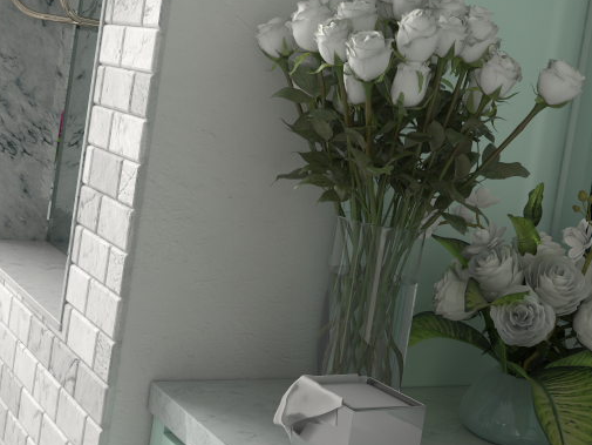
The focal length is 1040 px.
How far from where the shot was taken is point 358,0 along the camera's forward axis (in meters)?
1.41

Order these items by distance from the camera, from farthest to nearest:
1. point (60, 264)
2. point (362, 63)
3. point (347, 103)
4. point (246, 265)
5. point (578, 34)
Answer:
point (60, 264)
point (578, 34)
point (246, 265)
point (347, 103)
point (362, 63)

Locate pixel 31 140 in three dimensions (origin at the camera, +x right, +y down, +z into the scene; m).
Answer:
(-0.61, -0.19, 2.38)

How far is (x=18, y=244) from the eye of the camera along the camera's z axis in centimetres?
235

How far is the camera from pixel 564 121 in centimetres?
185

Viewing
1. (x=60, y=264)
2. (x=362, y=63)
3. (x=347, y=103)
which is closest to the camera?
(x=362, y=63)

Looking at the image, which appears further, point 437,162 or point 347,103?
point 437,162

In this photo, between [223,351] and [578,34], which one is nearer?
[223,351]

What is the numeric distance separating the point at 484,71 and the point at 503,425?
1.75 ft

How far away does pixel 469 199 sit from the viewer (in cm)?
161

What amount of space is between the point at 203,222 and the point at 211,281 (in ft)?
0.31

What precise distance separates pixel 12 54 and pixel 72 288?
2.65ft

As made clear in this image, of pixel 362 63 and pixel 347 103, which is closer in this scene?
pixel 362 63

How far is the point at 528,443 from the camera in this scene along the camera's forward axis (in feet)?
5.04

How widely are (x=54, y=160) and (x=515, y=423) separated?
1.32 m

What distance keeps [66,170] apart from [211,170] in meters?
0.87

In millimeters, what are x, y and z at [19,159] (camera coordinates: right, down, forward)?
(-633, -145, 2370)

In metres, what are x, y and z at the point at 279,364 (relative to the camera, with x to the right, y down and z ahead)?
(-0.03, 0.23, 1.72)

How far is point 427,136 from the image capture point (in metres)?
1.36

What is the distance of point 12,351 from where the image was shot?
1.99 meters

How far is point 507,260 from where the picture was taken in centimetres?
151

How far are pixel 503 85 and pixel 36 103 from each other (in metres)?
1.35

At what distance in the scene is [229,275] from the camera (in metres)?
1.64
